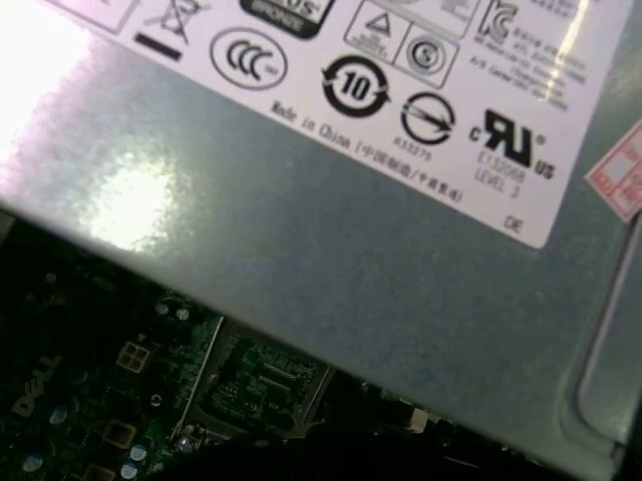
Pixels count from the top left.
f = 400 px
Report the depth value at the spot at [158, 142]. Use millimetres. It's about 38 mm away.
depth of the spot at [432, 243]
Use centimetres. Close to 4 cm.
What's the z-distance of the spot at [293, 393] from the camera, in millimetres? Around 174 mm.
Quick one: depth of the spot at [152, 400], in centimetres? Close to 17 cm.
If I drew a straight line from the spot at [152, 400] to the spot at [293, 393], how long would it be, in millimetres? roughly 59 mm
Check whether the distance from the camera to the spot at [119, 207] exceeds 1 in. Yes.
